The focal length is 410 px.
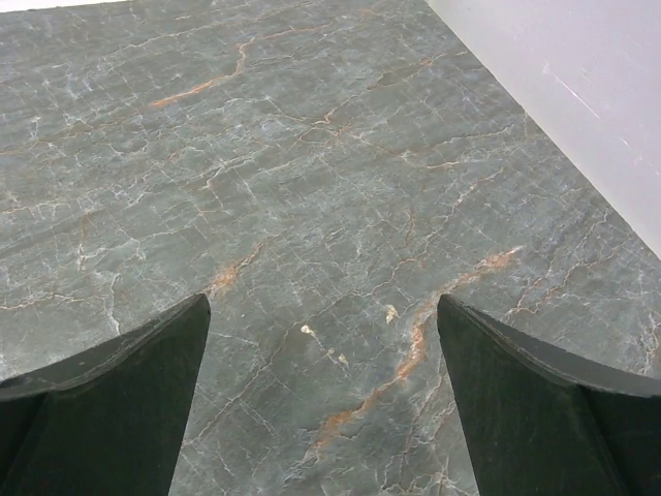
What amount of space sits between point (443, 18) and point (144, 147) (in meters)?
0.355

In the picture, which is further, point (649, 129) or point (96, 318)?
point (649, 129)

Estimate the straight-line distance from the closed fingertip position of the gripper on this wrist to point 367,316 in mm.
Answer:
80

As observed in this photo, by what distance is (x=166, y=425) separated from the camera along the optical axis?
0.110 metres

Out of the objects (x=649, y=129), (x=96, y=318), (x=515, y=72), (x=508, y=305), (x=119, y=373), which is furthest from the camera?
(x=515, y=72)

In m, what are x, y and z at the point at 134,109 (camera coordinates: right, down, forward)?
(-0.148, -0.107, 0.306)

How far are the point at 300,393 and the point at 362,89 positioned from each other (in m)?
0.252

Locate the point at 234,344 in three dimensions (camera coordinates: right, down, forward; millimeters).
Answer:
(-49, 50, 210)

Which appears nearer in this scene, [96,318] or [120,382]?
[120,382]

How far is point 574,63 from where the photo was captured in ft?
1.064

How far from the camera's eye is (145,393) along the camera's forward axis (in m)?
0.097

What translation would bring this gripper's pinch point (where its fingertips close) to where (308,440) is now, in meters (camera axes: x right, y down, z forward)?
(-0.008, 0.069, 0.038)

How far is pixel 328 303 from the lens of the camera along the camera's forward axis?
22.7cm

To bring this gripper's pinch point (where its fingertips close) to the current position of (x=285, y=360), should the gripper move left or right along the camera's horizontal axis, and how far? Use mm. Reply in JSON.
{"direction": "left", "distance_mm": 20}

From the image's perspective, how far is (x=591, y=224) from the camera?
273 mm

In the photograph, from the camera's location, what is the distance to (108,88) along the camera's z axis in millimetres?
318

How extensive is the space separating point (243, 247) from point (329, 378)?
0.093 metres

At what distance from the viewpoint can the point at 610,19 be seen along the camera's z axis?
0.291m

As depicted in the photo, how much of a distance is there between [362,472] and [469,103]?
29.1 cm

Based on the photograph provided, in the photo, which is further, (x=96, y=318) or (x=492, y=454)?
(x=96, y=318)

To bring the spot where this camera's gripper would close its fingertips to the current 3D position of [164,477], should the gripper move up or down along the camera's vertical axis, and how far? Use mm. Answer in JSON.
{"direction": "down", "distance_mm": 42}

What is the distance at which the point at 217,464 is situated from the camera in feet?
0.587

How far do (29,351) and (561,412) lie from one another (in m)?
0.233

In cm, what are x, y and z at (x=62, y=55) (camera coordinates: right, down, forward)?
(-22.5, -16.4, 33.8)

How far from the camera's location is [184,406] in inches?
4.90

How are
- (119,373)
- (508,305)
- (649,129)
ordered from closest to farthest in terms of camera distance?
1. (119,373)
2. (508,305)
3. (649,129)

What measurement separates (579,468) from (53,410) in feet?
0.290
